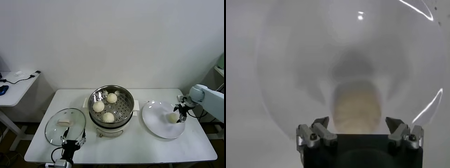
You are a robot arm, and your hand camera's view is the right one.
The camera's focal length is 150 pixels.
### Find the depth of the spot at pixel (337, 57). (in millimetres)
Its depth is about 261 mm.

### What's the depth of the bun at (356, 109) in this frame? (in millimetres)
261 mm from the camera.

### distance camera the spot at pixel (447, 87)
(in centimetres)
26.4 cm, roughly.

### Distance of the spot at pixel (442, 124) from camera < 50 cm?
Yes

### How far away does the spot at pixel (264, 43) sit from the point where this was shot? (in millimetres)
The depth is 247 mm.

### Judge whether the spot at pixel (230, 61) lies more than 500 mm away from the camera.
No

